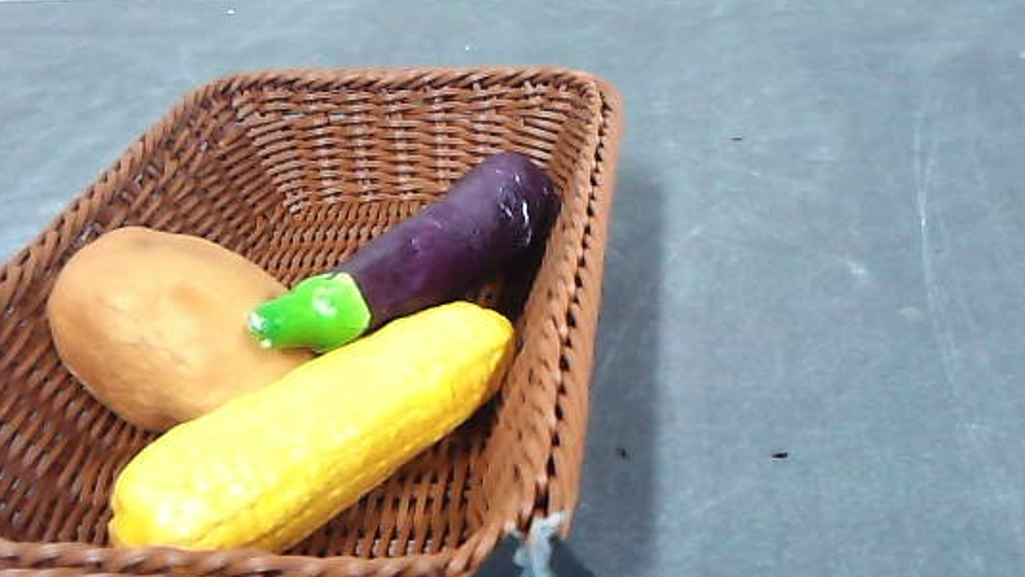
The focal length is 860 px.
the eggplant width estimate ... 28 millimeters.
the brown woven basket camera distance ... 399 millimeters.
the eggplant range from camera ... 314 millimeters.
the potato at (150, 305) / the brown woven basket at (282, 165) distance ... 171 millimeters.
